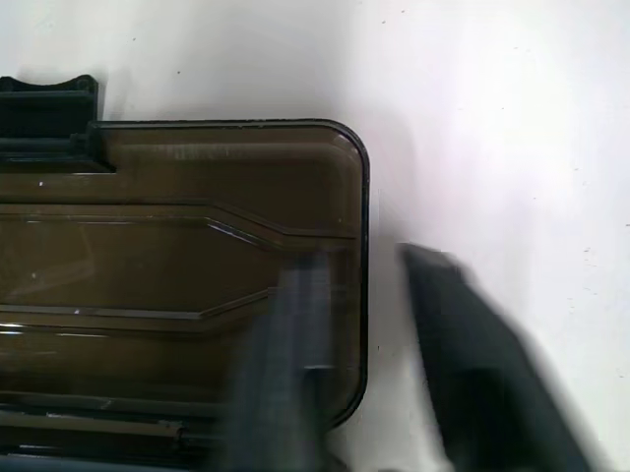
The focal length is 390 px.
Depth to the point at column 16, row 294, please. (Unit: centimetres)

11.6

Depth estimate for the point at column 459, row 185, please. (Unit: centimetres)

11.4

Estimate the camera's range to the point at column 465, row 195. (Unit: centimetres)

11.3

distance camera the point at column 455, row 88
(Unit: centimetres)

12.0

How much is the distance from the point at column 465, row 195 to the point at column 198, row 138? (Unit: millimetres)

80

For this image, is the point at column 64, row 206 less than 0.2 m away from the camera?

Yes

